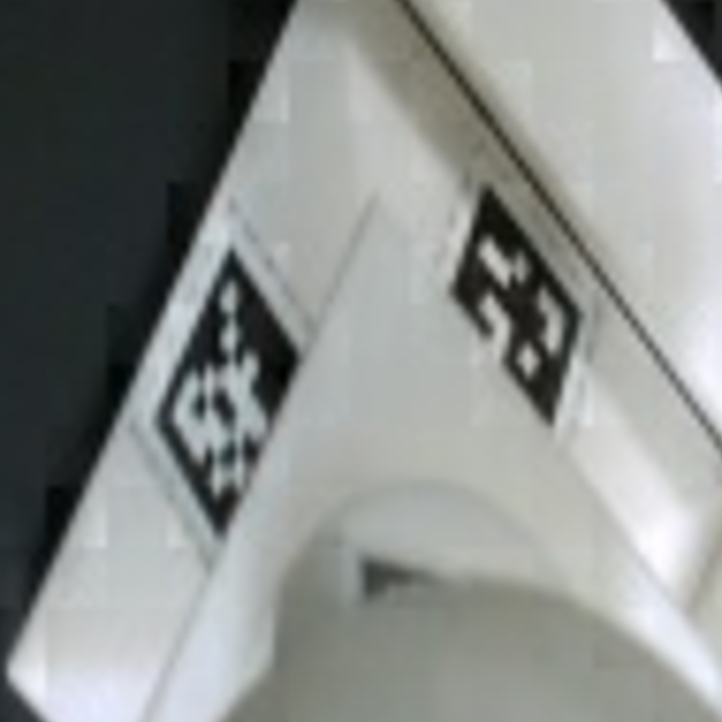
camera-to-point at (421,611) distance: 80 mm
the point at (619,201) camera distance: 169 mm
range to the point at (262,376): 178 mm
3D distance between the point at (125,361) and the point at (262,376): 30 mm
